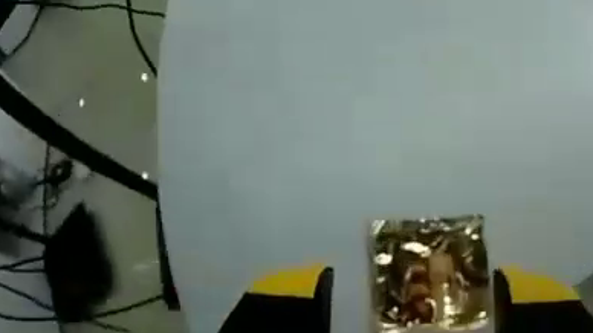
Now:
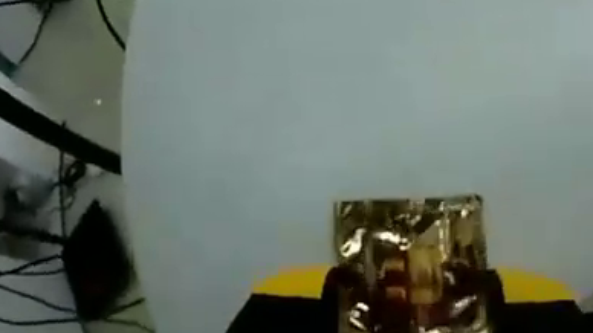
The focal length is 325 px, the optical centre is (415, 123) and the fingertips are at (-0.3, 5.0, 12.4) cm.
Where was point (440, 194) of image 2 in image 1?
[451, 215]
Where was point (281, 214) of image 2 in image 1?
[310, 226]
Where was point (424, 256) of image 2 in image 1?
[440, 262]
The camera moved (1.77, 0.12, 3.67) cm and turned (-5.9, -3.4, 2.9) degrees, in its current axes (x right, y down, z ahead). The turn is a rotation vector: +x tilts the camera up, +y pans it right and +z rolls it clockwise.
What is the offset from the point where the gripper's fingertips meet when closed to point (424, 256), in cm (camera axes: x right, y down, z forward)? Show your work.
Match in image 1: (440, 262)
Lens distortion: too large to triangulate
Depth by eye ≈ 11.8 cm
Right of the camera ≈ 0.3 cm
Down from the camera ≈ 5.1 cm
From the fingertips = (right, down, depth) − fingertips = (0.3, 5.1, 11.8) − (-0.3, 5.0, 12.4) = (0.6, 0.1, -0.6) cm
Between the fingers? yes
